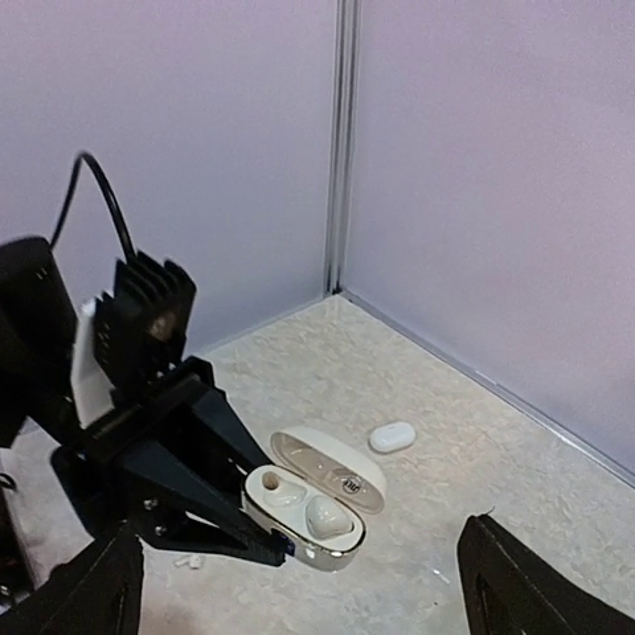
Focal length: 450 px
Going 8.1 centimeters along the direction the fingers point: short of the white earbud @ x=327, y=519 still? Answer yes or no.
no
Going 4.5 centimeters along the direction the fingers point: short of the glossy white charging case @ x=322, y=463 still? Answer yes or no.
yes
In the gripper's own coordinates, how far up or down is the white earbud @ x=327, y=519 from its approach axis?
It's 4.2 centimeters down in the gripper's frame.
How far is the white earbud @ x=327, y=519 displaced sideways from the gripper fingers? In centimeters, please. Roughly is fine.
About 1 centimeter to the right, I think.
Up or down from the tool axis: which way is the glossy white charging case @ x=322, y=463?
Shift down.
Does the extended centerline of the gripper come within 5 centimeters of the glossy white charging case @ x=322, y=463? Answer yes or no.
yes
